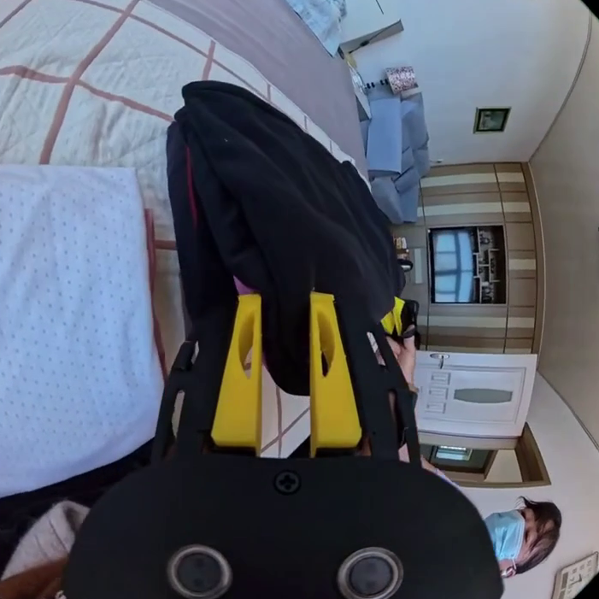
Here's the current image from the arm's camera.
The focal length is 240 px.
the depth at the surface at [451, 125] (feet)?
About 7.3 feet.
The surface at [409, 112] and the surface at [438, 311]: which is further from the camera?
The surface at [438, 311].
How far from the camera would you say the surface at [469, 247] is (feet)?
About 11.6 feet.
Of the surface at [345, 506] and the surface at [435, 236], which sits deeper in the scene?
The surface at [435, 236].
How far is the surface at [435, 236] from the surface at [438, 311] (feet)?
About 4.2 feet.
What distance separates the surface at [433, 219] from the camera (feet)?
About 11.9 feet.
